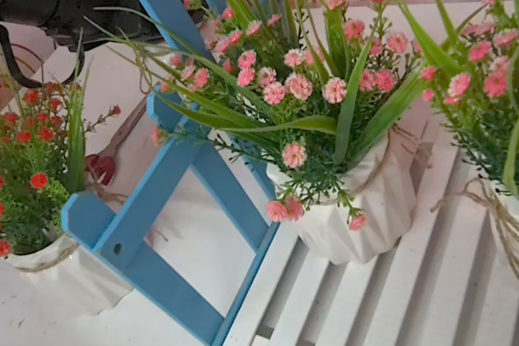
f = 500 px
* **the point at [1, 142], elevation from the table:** 15.1 cm
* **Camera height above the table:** 31.7 cm
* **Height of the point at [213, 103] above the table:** 16.0 cm
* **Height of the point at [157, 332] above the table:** 0.0 cm
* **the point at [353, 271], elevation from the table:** 1.6 cm
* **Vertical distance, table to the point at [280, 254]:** 1.7 cm
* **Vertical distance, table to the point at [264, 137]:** 13.0 cm
